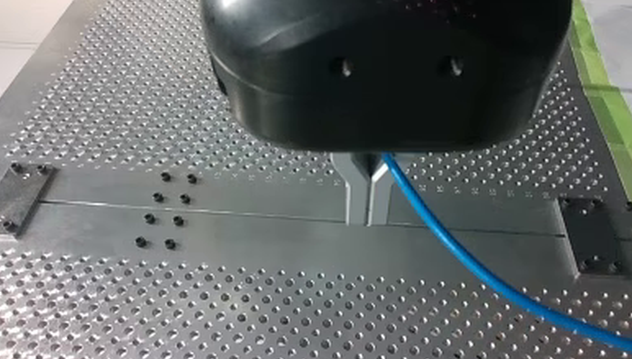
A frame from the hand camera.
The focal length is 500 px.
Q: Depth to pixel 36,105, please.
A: 66.3 cm.
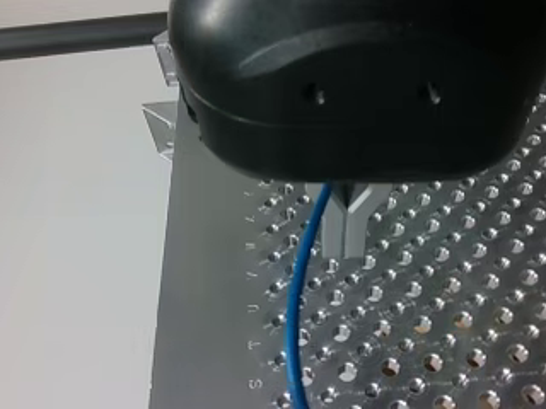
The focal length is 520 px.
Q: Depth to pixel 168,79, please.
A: 45.9 cm.
